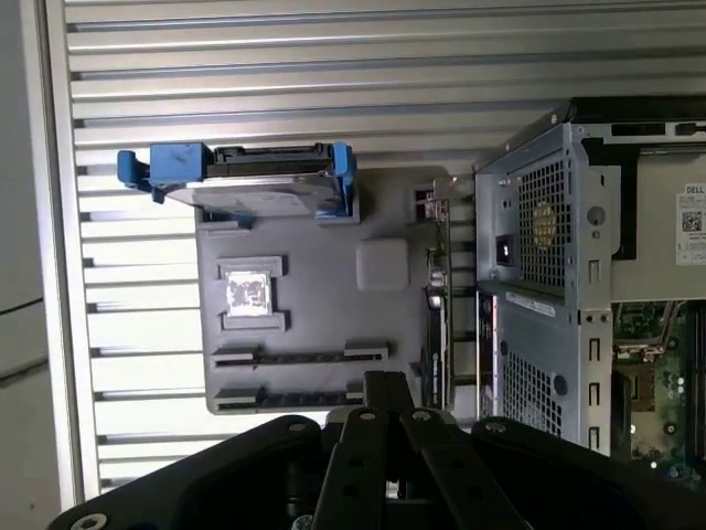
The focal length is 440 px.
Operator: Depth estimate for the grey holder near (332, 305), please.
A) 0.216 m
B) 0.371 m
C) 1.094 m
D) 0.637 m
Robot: B)
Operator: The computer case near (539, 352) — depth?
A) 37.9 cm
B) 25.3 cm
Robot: B)
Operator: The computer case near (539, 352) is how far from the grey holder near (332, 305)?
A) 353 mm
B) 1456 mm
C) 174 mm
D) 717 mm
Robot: C)
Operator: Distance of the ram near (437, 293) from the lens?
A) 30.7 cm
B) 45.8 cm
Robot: A)
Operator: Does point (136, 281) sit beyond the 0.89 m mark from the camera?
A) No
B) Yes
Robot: A)
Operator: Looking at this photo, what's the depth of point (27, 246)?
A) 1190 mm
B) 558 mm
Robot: A)
